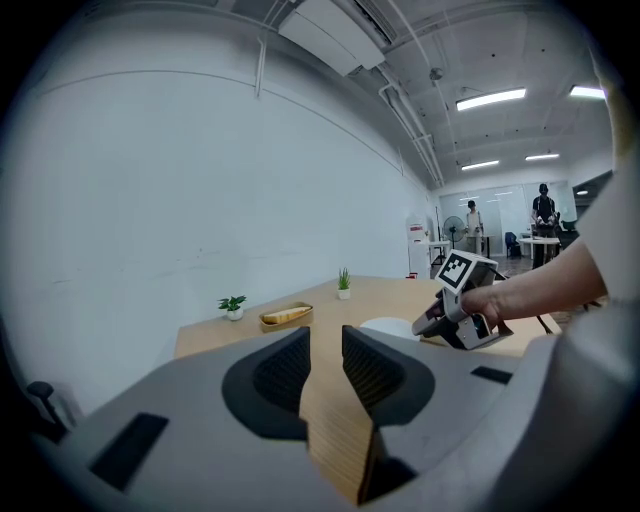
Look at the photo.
1. Let me know the depth of the plate at pixel (385, 326). Give it in centimetres. Number only.
37.4
2. how far pixel (331, 206) from the plate at pixel (385, 326)
Give it in centimetres. Number only.
91.1
3. Tell me if pixel (376, 128) is nearer to the camera than 100 centimeters.
No
